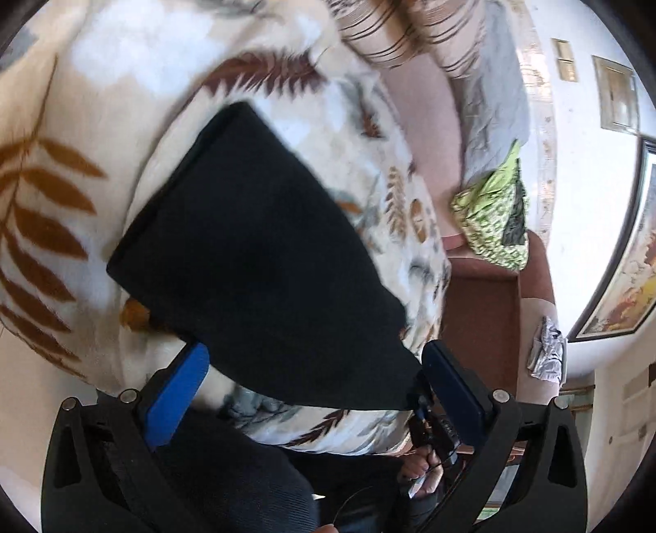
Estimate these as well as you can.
pixel x=444, y=208 depth from viewpoint (inches): 29.7
depth offset pixel x=342, y=81 relative to pixel x=133, y=191 (inches): 6.5
farther from lens, pixel x=146, y=164 or pixel x=252, y=71: pixel x=252, y=71
3D distance between pixel x=146, y=164 and pixel x=133, y=191 (inches): 0.6
distance from camera to pixel x=197, y=263 (inches): 4.3
pixel x=409, y=353 range from camera (inches): 16.5
